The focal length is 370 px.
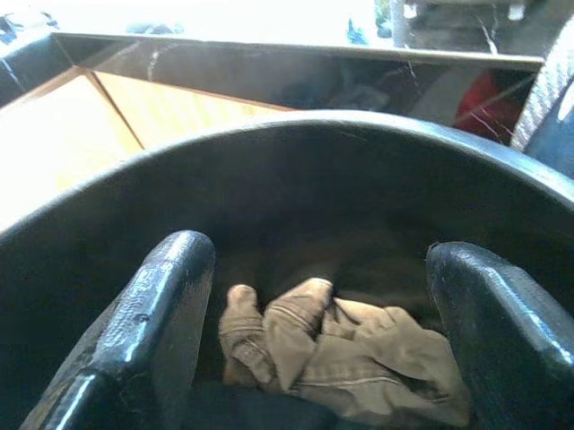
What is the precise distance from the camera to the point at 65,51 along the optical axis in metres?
0.918

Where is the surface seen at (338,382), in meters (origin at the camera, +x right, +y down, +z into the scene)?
(0.029, 0.102, 0.221)

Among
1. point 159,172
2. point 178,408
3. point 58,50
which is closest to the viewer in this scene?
point 178,408

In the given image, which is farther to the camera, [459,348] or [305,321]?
[305,321]

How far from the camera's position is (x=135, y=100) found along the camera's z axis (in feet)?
2.977

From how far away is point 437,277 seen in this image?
98 millimetres

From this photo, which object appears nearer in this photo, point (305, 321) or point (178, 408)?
point (178, 408)

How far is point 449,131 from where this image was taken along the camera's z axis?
13.6 cm

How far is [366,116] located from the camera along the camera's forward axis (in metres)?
0.149

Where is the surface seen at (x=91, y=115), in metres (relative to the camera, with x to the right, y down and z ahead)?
(-0.544, -0.271, 1.000)

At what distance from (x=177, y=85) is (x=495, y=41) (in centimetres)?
59.6

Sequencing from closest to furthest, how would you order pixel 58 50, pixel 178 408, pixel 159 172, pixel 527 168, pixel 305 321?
pixel 178 408, pixel 527 168, pixel 159 172, pixel 305 321, pixel 58 50

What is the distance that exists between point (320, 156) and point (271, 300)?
0.145 metres

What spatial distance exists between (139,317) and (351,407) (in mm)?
185

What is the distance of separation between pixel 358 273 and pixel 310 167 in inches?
3.55

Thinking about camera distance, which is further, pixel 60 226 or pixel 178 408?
pixel 60 226

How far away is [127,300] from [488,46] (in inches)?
13.31

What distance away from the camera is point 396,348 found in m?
0.218

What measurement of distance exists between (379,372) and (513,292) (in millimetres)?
168

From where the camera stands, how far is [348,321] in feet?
0.866

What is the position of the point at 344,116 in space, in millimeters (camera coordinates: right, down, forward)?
(22, -40, 151)

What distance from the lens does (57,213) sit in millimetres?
175

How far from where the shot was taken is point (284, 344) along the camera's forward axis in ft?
0.788
